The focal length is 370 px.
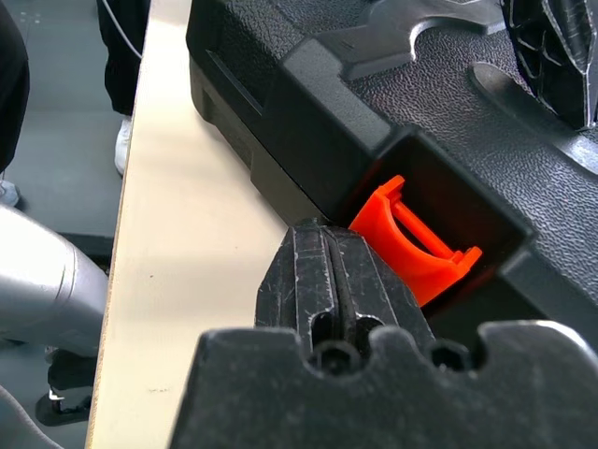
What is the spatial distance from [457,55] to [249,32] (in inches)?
2.97

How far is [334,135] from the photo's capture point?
0.105 meters

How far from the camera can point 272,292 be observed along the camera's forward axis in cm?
7.0

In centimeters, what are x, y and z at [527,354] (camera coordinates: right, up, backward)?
(3.1, -1.8, -4.8)

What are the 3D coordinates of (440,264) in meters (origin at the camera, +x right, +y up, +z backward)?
(0.037, -0.011, -0.093)

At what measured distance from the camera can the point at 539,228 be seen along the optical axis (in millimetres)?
91

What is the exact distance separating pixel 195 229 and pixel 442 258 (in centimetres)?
9.4

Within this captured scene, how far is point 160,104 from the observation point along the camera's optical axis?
0.184m

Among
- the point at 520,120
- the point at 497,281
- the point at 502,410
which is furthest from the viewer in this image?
the point at 520,120

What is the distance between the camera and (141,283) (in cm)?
13.0

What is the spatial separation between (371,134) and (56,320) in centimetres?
34.7

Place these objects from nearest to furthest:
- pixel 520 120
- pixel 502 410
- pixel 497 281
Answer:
pixel 502 410, pixel 497 281, pixel 520 120

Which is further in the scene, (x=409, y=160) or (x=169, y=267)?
(x=169, y=267)

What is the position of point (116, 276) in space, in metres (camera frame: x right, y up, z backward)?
(-0.062, -0.019, -0.129)

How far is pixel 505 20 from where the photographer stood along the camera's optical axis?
0.429 feet

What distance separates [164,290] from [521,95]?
14.6 centimetres

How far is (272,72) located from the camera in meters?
0.116

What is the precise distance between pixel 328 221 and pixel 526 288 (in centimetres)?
5.8

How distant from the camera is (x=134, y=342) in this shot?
11.8cm

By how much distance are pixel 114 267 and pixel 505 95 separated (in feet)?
0.493

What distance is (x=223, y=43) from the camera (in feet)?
0.430

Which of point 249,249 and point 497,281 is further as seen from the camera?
point 249,249

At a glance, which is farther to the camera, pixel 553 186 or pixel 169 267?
pixel 169 267
